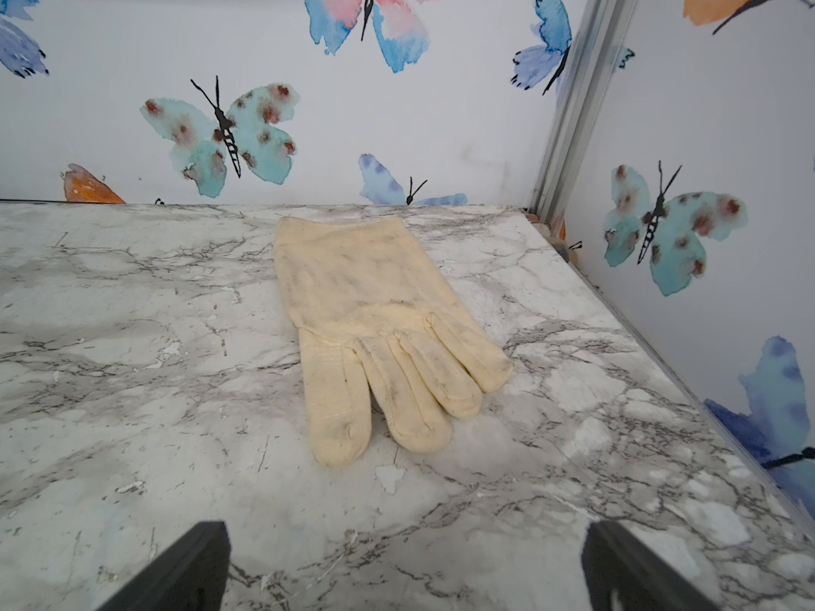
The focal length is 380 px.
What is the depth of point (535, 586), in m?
0.17
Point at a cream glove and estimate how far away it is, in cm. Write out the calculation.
Pixel: (388, 329)
Opposite edges: (300, 346), (467, 313)
Size in the image = sqrt((467 - 300)^2 + (346 - 313)^2) = 170 px
True size ≈ 12.0 cm
Depth = focal length * true size / size in the image = 380 * 12.0 / 170 = 26.8 cm
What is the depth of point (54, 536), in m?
0.17
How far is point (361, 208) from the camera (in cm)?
43.1
